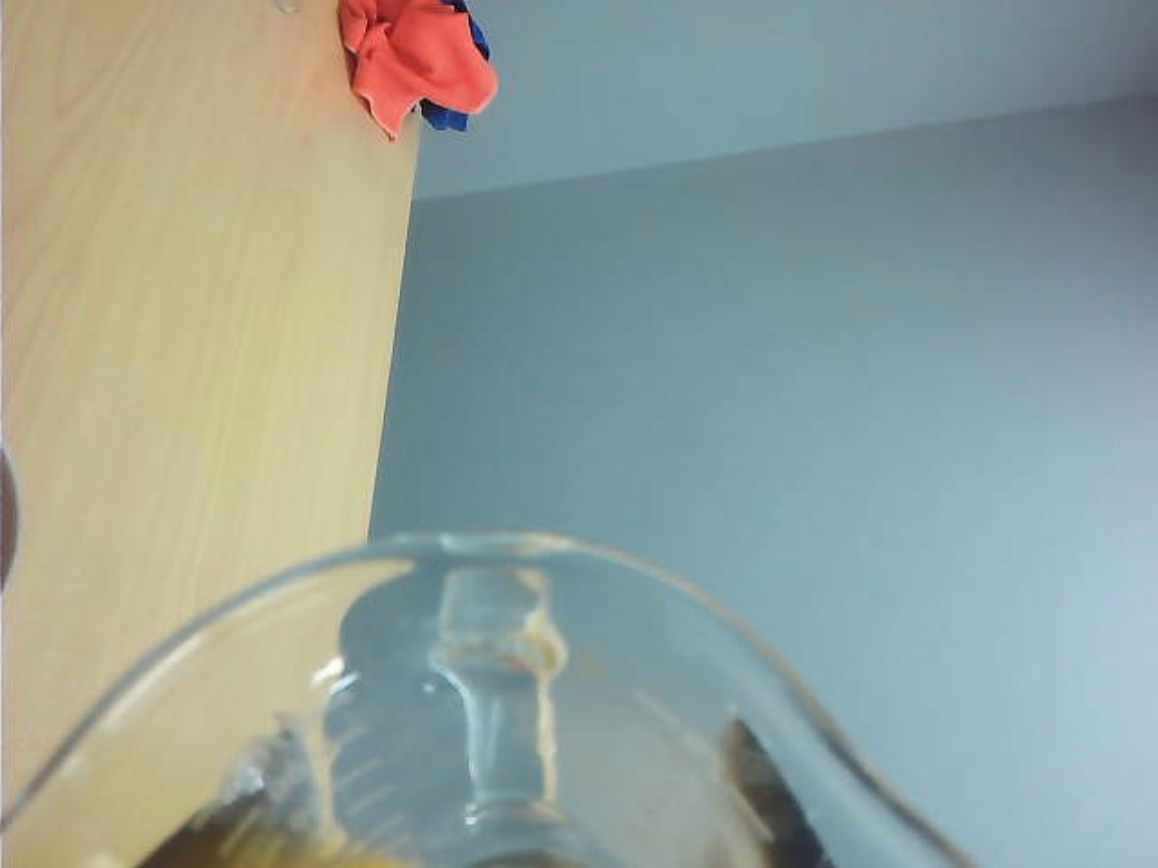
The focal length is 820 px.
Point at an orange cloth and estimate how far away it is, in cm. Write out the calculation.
Position in the image: (411, 46)
Endpoints: (356, 70), (475, 48)
Apparent span = √((475 − 356)² + (70 − 48)²) = 121 px
True span ≈ 11.6 cm
Distance from the camera = focal length × true span / apparent span = 820 × 11.6 / 121 = 78.6 cm
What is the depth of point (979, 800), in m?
1.43
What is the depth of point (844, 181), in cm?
219.9
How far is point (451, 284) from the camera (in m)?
2.33
